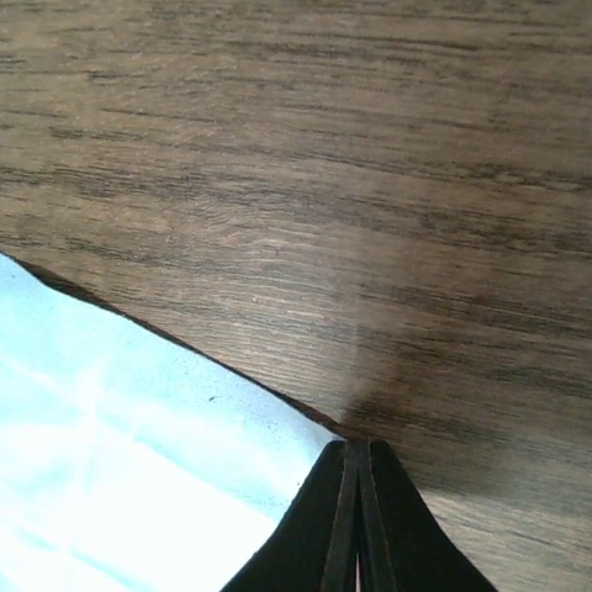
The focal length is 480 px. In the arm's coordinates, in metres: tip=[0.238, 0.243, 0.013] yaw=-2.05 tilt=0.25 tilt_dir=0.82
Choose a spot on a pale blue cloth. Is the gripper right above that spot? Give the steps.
Pale blue cloth: at (106, 477)
Spot straight below the gripper: (359, 464)
Offset right in the image ≈ -0.063 m
Offset up in the image ≈ -0.017 m
Image right, in the arm's axes = (cos(yaw), sin(yaw)) = (cos(-2.05), sin(-2.05)) = (-0.461, -0.887)
Image up, in the arm's axes = (-sin(yaw), cos(yaw)) = (0.887, -0.461)
Move = offset right * image right + offset up * image up = -0.063 * (-0.461, -0.887) + (-0.017) * (0.887, -0.461) = (0.014, 0.064) m
New position = tip + move = (0.238, 0.243) + (0.014, 0.064) = (0.252, 0.307) m
Length of the move = sqrt(0.014^2 + 0.064^2) = 0.066 m
Lined up (within 0.02 m)? 0.066 >= 0.02, so no
